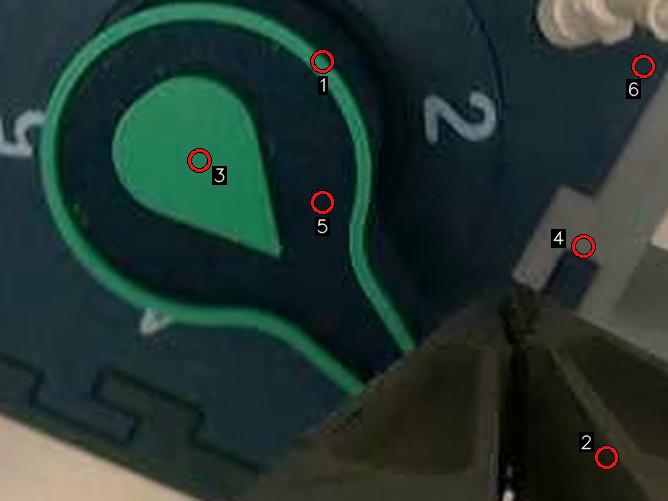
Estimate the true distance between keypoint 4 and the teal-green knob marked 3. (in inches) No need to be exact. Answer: 2
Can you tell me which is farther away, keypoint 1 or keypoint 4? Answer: keypoint 4
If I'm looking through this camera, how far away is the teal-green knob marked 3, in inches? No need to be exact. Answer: 5
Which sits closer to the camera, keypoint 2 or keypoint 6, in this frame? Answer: keypoint 2
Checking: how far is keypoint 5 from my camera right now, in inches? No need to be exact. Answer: 6
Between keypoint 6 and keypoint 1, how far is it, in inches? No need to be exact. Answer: 2
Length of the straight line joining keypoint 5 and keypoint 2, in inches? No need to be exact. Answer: 2
